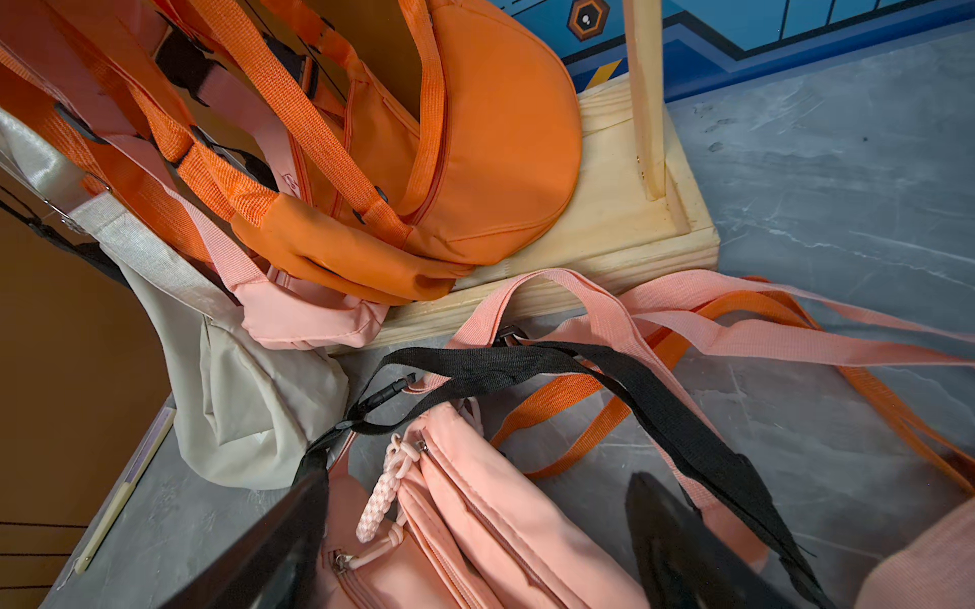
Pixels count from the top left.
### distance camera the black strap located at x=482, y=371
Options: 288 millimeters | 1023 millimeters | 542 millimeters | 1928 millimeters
288 millimeters

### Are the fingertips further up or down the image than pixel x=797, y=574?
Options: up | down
up

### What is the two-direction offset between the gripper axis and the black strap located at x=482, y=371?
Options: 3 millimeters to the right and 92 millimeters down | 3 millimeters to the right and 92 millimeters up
3 millimeters to the right and 92 millimeters down

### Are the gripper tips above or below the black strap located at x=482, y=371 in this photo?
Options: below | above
below

